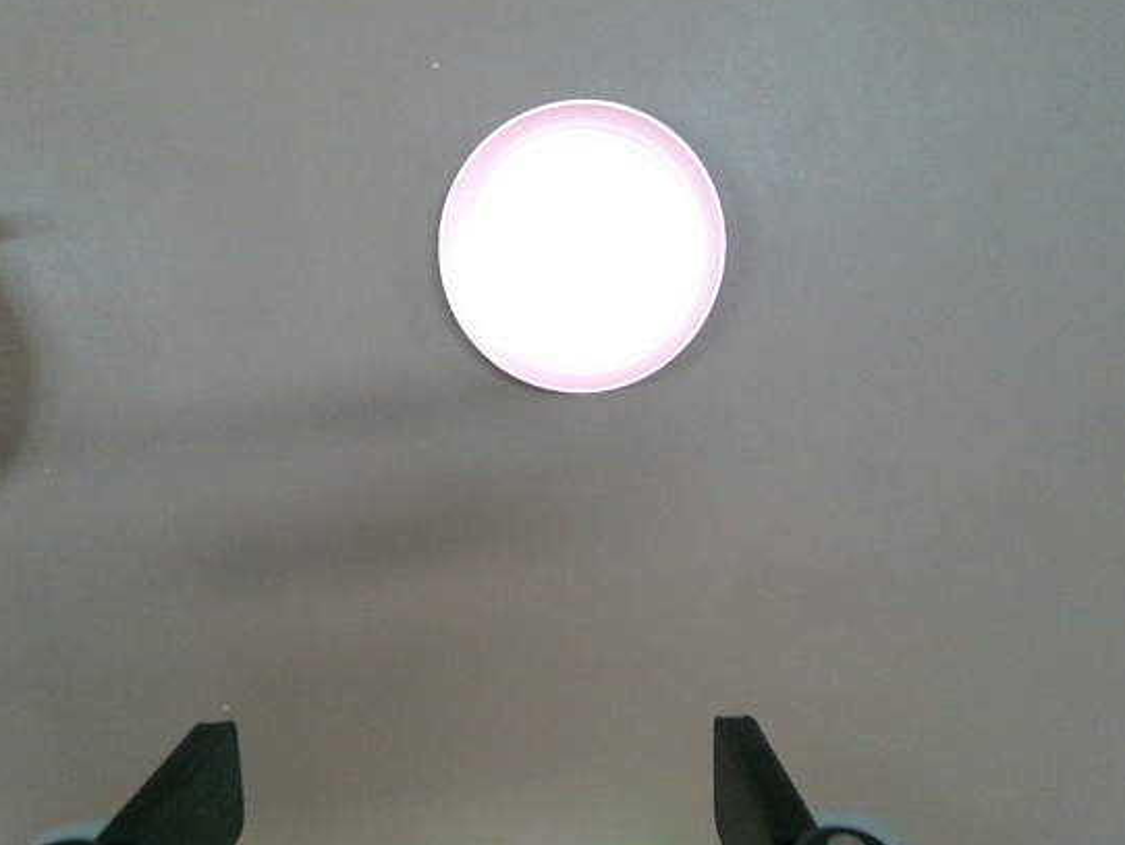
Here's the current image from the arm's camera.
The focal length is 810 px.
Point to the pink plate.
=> x=580, y=248
